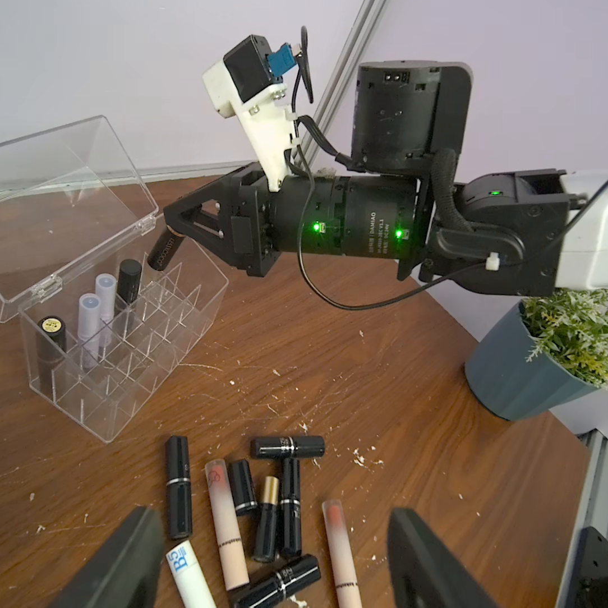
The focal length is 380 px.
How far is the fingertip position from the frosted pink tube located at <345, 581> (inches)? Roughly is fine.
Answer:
around 11 in
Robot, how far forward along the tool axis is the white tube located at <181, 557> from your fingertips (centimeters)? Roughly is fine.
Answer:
around 11 cm
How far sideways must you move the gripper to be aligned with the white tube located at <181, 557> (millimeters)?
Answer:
left 66 mm
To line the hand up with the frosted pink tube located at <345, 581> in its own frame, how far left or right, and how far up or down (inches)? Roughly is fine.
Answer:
right 2 in, then down 10 in
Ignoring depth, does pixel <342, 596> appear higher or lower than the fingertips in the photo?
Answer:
lower
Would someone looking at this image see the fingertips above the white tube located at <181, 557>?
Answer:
yes
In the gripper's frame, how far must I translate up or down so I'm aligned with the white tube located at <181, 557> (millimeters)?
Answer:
down 198 mm
